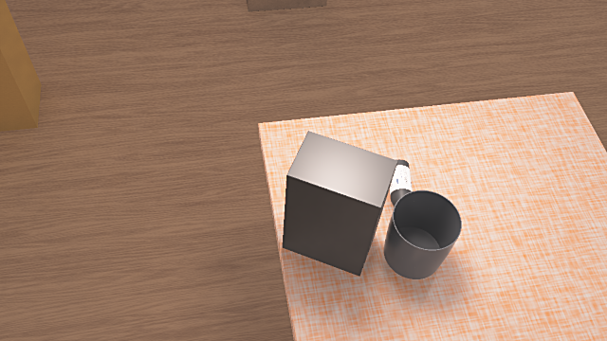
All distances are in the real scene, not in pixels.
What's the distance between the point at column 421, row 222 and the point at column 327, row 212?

26.2 centimetres

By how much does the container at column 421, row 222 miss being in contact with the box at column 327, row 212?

1.8 centimetres

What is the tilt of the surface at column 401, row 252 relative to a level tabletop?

88 deg

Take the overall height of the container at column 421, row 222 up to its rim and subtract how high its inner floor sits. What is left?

12.3 centimetres

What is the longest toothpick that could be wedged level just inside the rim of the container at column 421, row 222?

11.8 centimetres

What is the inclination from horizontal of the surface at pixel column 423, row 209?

88 deg

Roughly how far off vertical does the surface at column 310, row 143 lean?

90 deg

